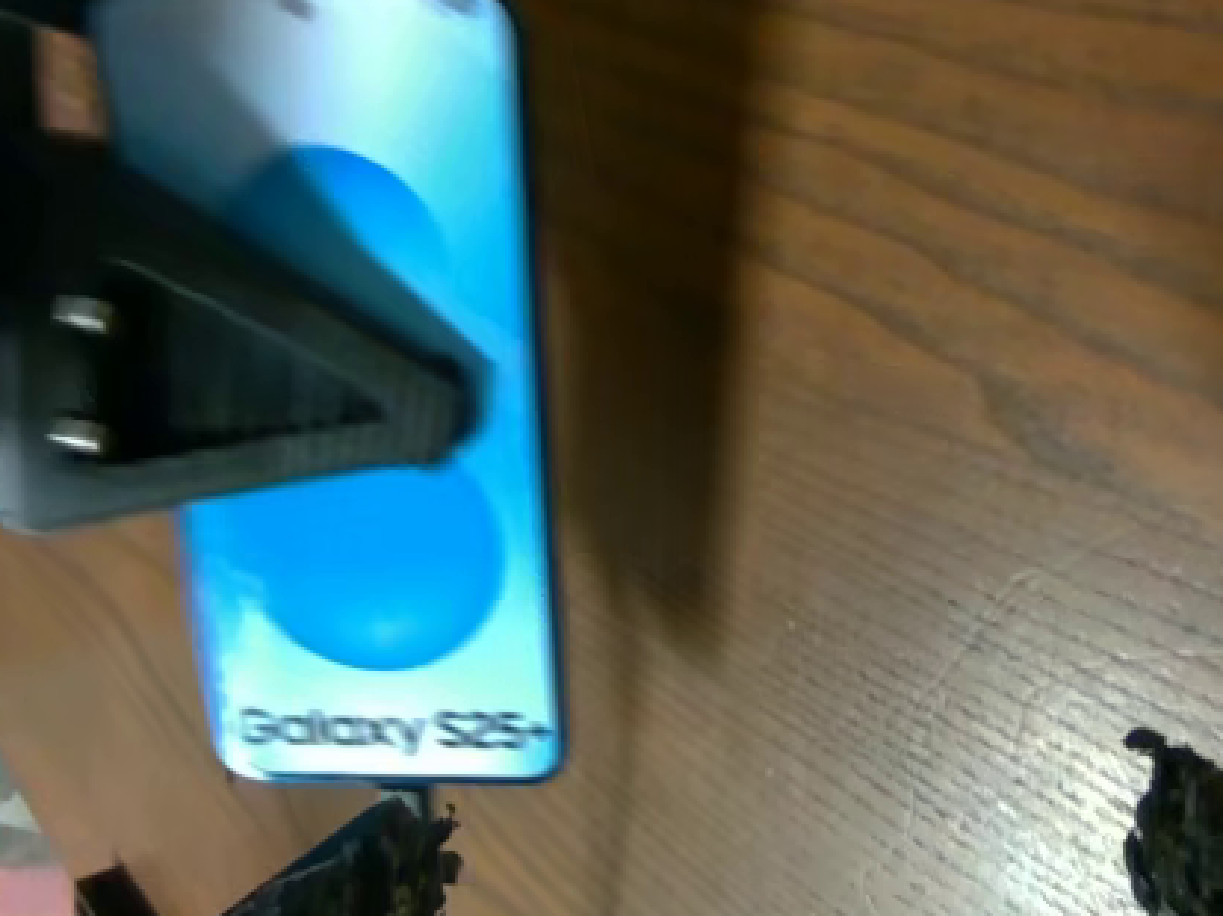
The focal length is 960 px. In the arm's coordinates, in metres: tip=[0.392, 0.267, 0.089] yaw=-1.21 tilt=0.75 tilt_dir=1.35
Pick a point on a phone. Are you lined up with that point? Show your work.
Phone: at (317, 104)
Spot straight below the gripper: (1088, 689)
Gap right in the image ≈ -0.101 m
Gap up in the image ≈ 0.101 m
Image right, in the arm's axes = (cos(yaw), sin(yaw)) = (cos(-1.21), sin(-1.21)) = (0.353, -0.936)
Image up, in the arm's axes = (-sin(yaw), cos(yaw)) = (0.936, 0.353)
Move = gap right × image right + gap up × image up = -0.101 × (0.353, -0.936) + 0.101 × (0.936, 0.353) = (0.059, 0.130) m
Target = tip + move = (0.392, 0.267) + (0.059, 0.130) = (0.451, 0.397) m
Length of the move = √(0.059² + 0.130²) = 0.143 m
Lined up (within 0.02 m)? 0.143 ≥ 0.02, so no
